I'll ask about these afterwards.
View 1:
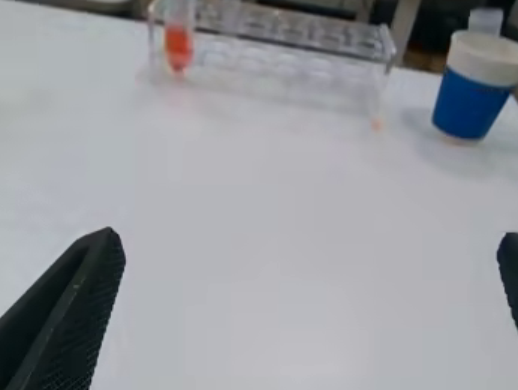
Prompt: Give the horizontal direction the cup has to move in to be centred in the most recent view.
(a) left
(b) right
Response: (a) left

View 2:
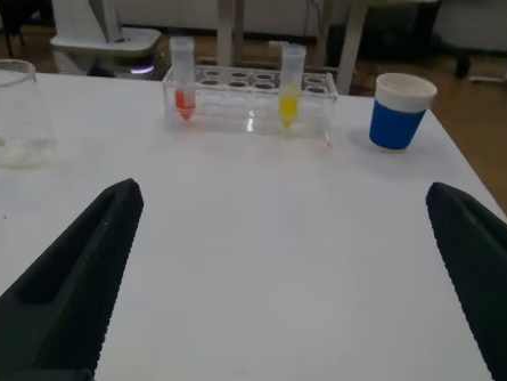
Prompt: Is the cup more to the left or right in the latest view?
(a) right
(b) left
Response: (a) right

